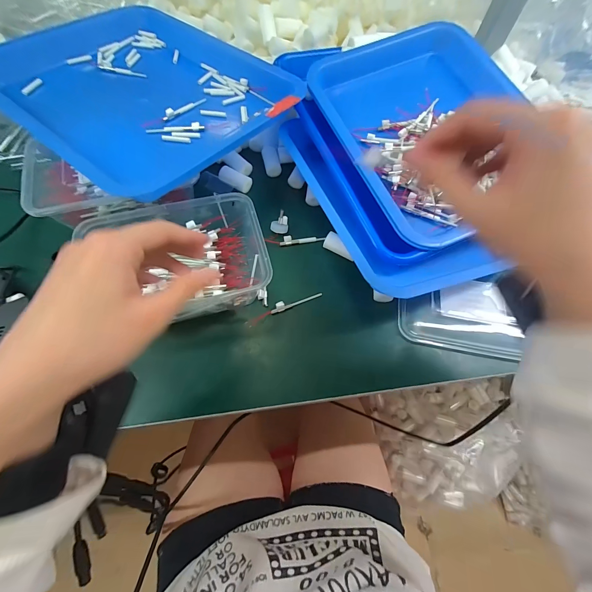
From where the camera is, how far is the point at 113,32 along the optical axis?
414 millimetres

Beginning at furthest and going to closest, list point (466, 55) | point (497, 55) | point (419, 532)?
point (419, 532) → point (497, 55) → point (466, 55)

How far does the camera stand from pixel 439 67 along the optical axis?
0.376 m

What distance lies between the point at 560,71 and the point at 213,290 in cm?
68.5

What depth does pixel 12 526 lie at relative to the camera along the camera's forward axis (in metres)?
0.150

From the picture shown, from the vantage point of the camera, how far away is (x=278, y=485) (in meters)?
0.473

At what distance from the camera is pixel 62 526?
166mm

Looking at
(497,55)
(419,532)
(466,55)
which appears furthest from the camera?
(419,532)

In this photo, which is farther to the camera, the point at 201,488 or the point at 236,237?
the point at 201,488

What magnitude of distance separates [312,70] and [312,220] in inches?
7.10

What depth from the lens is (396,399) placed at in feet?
2.139

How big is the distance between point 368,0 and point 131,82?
36.3 centimetres

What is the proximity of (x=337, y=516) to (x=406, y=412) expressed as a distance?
0.311 meters

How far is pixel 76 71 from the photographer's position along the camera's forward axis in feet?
1.262

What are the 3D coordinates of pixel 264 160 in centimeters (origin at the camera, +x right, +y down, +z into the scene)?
(-4.3, -18.5, 40.1)

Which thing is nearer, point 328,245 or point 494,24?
point 328,245

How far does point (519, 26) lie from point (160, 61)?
53.6 centimetres

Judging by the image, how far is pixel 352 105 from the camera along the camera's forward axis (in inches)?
15.14

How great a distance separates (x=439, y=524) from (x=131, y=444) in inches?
33.86

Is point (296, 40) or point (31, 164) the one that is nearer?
point (31, 164)

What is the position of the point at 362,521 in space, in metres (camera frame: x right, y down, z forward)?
(0.086, 0.291, 0.378)

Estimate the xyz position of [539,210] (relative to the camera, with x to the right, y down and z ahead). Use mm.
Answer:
(117, -41, 141)

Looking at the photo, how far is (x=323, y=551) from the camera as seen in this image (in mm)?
351
